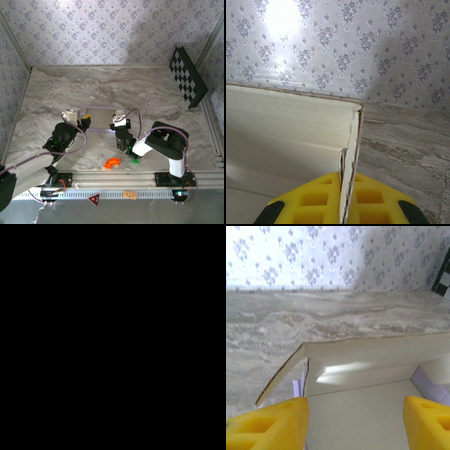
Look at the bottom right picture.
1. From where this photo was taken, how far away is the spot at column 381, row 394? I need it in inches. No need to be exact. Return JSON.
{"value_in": 11}
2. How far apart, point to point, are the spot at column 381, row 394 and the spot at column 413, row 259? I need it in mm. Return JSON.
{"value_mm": 535}
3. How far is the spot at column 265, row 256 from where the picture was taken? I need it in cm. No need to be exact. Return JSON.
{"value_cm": 48}
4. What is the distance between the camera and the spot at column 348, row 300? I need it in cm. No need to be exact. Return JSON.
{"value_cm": 53}
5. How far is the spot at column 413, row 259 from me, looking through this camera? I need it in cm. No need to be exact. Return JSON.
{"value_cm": 62}
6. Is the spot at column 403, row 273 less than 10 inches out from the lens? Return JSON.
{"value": false}
